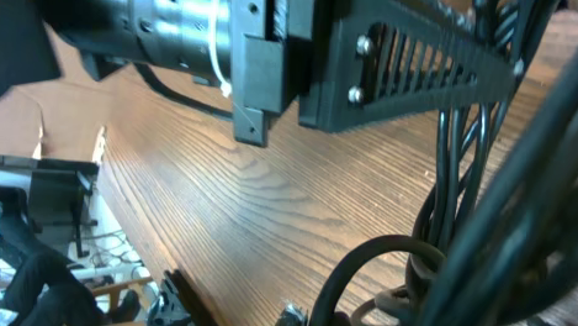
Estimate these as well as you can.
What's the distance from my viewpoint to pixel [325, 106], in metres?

0.167 metres

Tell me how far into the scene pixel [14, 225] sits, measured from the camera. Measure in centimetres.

343.1 centimetres

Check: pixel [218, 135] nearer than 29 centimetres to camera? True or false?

False

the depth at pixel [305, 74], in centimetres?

15.8 centimetres

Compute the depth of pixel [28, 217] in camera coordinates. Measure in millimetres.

3564 millimetres

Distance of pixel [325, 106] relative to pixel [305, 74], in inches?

0.7 inches

